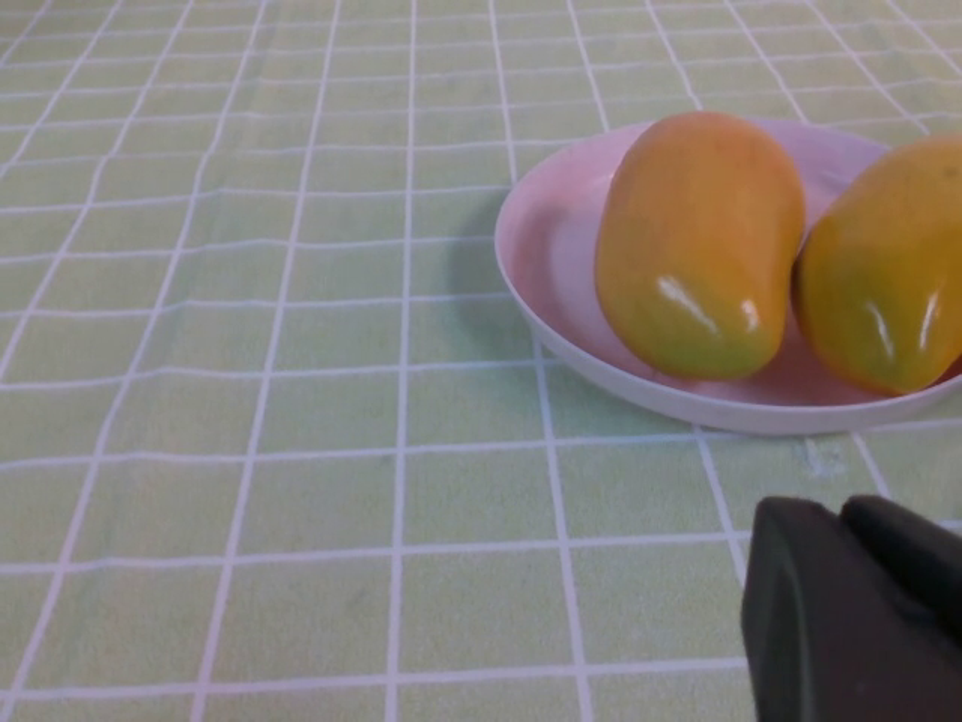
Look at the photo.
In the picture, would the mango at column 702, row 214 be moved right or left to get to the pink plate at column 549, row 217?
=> left
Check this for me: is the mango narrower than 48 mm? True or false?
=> false
